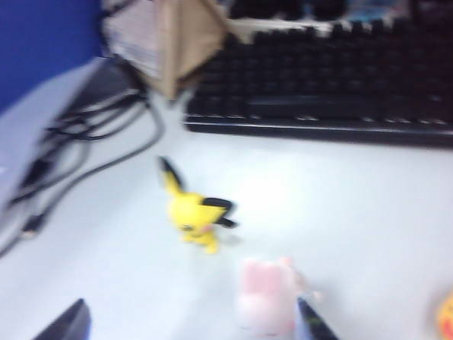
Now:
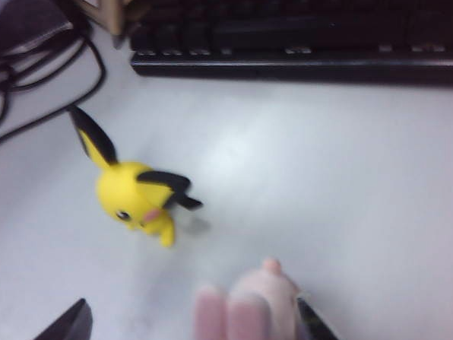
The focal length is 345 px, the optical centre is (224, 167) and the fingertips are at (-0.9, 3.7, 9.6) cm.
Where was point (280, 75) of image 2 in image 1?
[294, 135]
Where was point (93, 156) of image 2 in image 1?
[166, 188]
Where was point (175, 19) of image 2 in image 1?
[220, 93]
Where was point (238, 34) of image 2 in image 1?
[264, 106]
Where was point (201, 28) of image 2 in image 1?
[237, 100]
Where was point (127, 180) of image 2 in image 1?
[191, 204]
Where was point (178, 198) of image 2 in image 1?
[223, 218]
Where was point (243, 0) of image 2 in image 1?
[268, 81]
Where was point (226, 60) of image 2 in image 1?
[255, 123]
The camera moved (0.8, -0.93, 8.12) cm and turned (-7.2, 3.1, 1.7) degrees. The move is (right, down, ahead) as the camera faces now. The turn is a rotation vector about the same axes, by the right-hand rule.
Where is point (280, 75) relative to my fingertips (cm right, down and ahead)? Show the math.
Match in image 1: (294, 135)
Lens distortion: small
Without the rotation = (294, 135) rotated by (7.2, -3.1, -1.7) degrees = (274, 89)
Parallax in y = 89 - 75 = 14 px
Pixels from centre = 89 - 167 = -78 px
Depth = (focal length * move down - pixels from centre * move ahead) / parallax = (345 * (-0.93) - (-78) * 8.12) / 14 = (-320.85 - (-633.36)) / 14 = 312.51 / 14 = 22.3 cm
Right of the camera = (x - centre x) * depth / focal length = (280 - 224) * 22.3 / 345 = 3.6 cm
Down from the camera = (y - centre y) * depth / focal length = (75 - 167) * 22.3 / 345 = -5.9 cm
Offset = (right, down, depth) - fingertips = (3.6, -5.9, 22.3) - (-0.9, 3.7, 9.6) = (4.5, -9.6, 12.7) cm
Between the fingers? no
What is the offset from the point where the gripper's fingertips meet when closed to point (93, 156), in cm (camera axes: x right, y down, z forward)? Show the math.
Match in image 1: (166, 188)
Lens distortion: small
Without the rotation = (166, 188) rotated by (7.2, -3.1, -1.7) degrees = (147, 147)
Parallax in x = 147 - 93 = 54 px
Pixels from centre = 147 - 224 = -77 px
Depth = (focal length * move right - pixels from centre * move ahead) / parallax = (345 * 0.8 - (-77) * 8.12) / 54 = (276 - (-625.24)) / 54 = 901.24 / 54 = 16.7 cm
Right of the camera = (x - centre x) * depth / focal length = (93 - 224) * 16.7 / 345 = -6.3 cm
Down from the camera = (y - centre y) * depth / focal length = (156 - 167) * 16.7 / 345 = -0.5 cm
Offset = (right, down, depth) - fingertips = (-6.3, -0.5, 16.7) - (-0.9, 3.7, 9.6) = (-5.4, -4.2, 7.1) cm
Between the fingers? no
